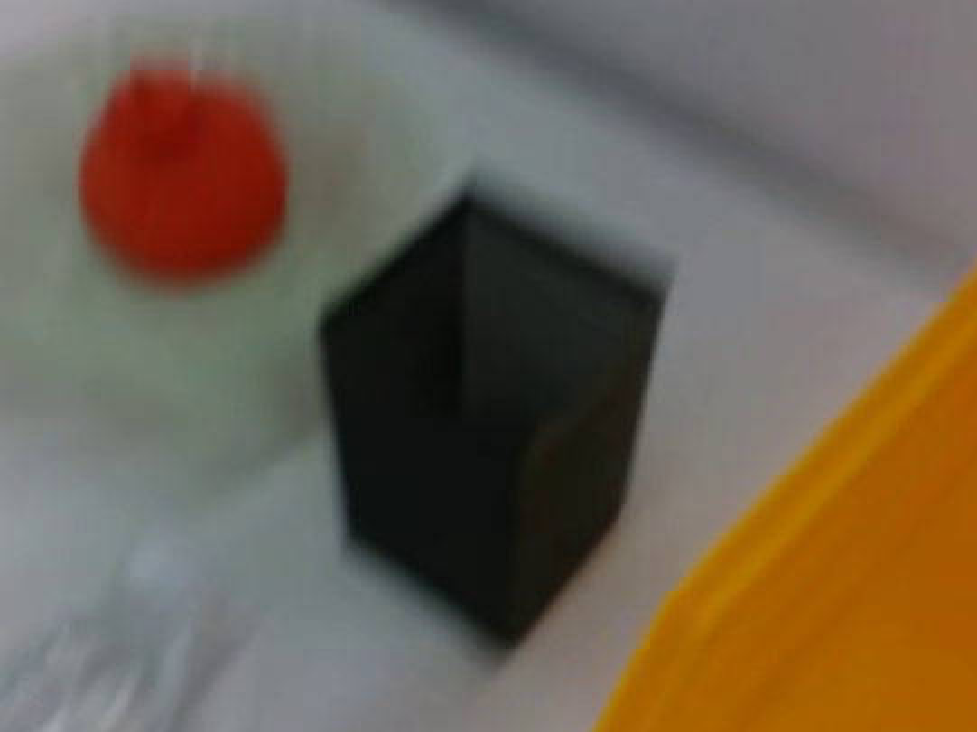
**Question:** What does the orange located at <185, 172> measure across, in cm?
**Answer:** About 8.2 cm.

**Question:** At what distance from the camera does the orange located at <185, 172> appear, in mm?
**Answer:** About 433 mm.

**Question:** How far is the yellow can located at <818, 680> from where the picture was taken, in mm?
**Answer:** About 346 mm.

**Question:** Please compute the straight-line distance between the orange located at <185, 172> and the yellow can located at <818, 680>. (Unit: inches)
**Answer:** About 11.6 in.

